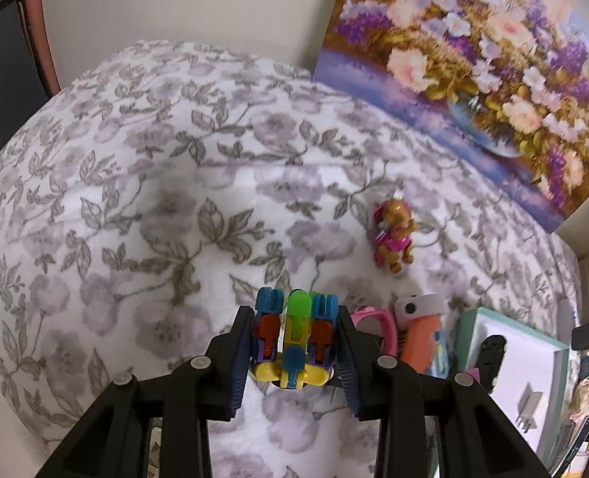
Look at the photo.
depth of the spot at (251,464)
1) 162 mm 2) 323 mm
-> 1
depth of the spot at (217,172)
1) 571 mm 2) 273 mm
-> 2
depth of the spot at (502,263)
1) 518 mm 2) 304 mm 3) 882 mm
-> 2
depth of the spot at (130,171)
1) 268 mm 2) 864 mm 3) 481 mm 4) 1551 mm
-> 1
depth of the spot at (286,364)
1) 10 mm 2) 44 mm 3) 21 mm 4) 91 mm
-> 4
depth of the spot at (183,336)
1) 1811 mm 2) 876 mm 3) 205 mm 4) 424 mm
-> 3
